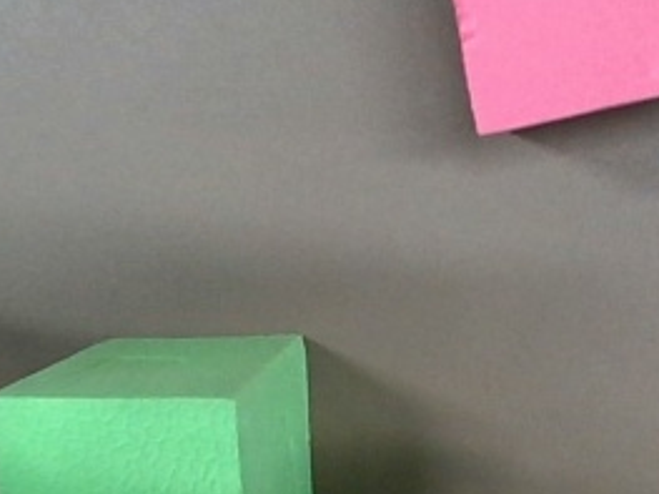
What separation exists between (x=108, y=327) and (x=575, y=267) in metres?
0.133

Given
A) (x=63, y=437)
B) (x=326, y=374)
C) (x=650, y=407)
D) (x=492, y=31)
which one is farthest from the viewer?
(x=326, y=374)

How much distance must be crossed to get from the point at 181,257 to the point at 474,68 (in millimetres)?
118

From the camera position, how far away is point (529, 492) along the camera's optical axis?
0.254m

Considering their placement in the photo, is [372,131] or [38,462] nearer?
[38,462]

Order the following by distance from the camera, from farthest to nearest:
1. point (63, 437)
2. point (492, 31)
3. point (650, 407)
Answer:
point (650, 407)
point (63, 437)
point (492, 31)

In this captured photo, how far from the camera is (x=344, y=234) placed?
0.261 metres

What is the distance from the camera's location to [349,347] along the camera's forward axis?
10.41 inches

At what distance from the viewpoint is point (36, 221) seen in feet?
0.944

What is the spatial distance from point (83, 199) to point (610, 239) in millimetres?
146

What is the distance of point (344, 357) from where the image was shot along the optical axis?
26.5 centimetres

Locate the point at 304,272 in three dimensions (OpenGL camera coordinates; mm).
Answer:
(-6, -7, -266)

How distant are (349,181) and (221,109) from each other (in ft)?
0.133

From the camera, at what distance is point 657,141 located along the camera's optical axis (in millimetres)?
234

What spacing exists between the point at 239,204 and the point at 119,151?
38mm

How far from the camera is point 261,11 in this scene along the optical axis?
0.855 ft

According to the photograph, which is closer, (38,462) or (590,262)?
(38,462)

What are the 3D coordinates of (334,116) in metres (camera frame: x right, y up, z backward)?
(0.002, 0.034, -0.258)

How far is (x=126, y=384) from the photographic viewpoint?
0.747 ft

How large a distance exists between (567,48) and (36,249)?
0.563 feet

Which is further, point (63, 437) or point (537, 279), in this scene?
point (537, 279)

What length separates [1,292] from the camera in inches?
11.57

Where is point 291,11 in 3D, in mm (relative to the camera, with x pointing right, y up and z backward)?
(-9, 62, -258)
